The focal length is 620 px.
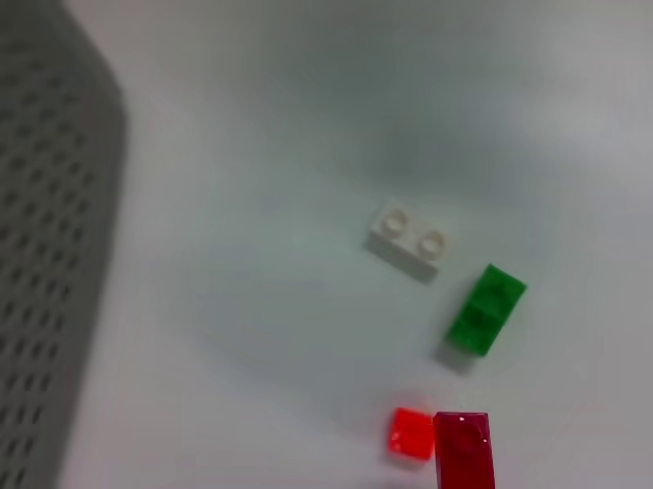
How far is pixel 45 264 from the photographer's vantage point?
0.646 feet

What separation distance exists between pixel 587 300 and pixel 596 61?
0.099 meters

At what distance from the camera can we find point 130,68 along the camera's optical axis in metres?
0.272

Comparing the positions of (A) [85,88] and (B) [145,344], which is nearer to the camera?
(A) [85,88]

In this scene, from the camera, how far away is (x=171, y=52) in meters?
0.272

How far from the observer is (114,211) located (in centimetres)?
24.5

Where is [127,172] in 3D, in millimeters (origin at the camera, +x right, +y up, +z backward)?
(-79, 31, -257)

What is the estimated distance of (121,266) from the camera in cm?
25.4

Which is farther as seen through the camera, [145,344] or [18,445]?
[145,344]

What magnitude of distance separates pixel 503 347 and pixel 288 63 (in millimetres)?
147

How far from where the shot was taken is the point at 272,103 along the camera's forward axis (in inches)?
10.41

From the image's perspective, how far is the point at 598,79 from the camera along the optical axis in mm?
257

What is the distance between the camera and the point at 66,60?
7.76 inches

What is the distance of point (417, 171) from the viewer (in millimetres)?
255

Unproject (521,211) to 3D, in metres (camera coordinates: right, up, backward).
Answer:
(0.081, 0.015, -0.249)

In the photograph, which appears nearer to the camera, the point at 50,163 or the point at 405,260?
the point at 50,163

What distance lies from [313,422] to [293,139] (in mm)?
115

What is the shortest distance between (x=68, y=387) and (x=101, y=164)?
81 mm

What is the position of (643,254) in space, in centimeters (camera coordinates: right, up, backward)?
(12.5, -0.2, -24.3)

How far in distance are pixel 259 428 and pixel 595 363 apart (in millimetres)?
129

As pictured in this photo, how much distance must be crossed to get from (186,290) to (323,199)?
0.067 meters
